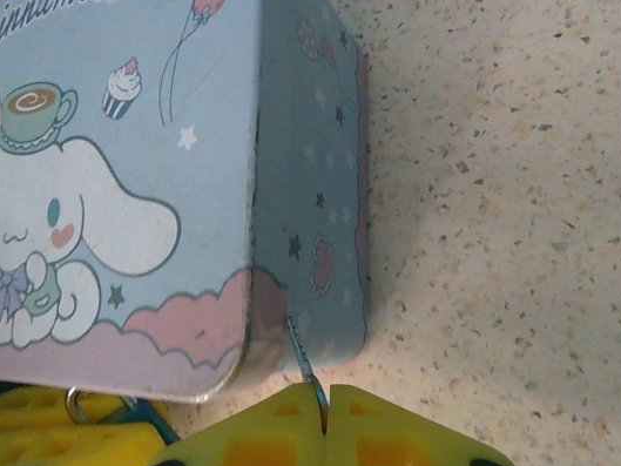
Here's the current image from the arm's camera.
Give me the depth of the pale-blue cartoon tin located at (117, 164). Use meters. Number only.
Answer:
0.124
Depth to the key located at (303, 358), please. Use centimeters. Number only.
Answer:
10.3
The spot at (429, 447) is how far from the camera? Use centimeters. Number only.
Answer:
6.7
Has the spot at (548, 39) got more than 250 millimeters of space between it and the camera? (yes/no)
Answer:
no
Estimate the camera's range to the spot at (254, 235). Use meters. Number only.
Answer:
0.099
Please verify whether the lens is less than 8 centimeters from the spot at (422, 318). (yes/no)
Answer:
no
